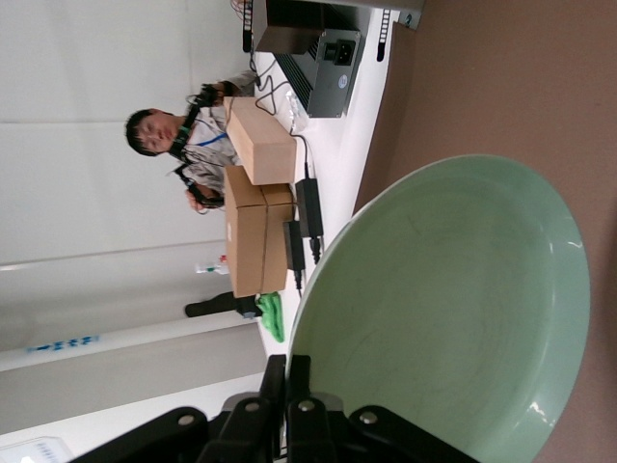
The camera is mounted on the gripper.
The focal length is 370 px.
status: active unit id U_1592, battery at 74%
Prompt: Which is further off, the spot at (343, 281) or the spot at (44, 316)?
Response: spot at (44, 316)

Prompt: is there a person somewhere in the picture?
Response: yes, there's a person in the background behind some boxes.

Prompt: From the camera, how far is the spot at (546, 341)? Answer in cm. Leave out the unit.
Response: 19.3

Prompt: ok so the spot at (477, 187) and the spot at (69, 226), which one is further away from the camera in this shot
Response: spot at (69, 226)

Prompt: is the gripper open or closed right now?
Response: closed, or nearly so, on the dish's rim

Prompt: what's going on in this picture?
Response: a sideways view shows a black gripper at the edge of a pale green dish, with a person, cardboard boxes and some electronics on a white table behind it.

Prompt: Is it the plate @ (453, 309) or the spot at (295, 383) that's farther from the camera?
Response: plate @ (453, 309)

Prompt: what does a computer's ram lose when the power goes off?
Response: the data stored in it

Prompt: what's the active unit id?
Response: U_1592

